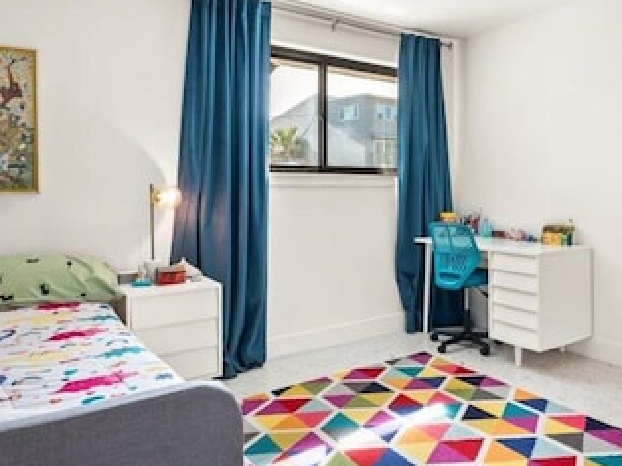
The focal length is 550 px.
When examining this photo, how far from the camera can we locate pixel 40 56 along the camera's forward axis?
10.2 ft

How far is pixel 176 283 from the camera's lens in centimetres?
313

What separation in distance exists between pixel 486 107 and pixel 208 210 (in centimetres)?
237

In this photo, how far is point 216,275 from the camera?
354 centimetres

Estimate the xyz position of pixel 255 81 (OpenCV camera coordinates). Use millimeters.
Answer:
(-336, -986, 3566)

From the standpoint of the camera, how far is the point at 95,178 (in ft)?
10.8

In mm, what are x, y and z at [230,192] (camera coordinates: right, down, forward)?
(-477, -268, 3547)

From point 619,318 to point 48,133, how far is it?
3.59 m

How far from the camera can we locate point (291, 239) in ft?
13.0

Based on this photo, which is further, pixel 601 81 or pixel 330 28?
pixel 330 28

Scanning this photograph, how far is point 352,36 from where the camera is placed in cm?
407

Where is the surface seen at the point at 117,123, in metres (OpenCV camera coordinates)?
(-1.08, -0.65, 3.33)

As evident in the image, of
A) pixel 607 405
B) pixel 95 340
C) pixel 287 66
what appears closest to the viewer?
pixel 95 340

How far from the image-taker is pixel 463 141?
455 centimetres

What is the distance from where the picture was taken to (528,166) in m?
3.93

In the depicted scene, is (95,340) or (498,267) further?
(498,267)

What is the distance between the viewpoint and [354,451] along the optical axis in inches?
99.7

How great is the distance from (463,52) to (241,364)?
121 inches

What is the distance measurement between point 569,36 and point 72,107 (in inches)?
126

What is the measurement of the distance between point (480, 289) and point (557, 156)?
1.19 metres

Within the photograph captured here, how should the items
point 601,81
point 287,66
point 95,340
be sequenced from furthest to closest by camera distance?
point 287,66, point 601,81, point 95,340

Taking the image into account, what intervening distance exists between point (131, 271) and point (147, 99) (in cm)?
101

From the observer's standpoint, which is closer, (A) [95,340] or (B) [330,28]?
(A) [95,340]
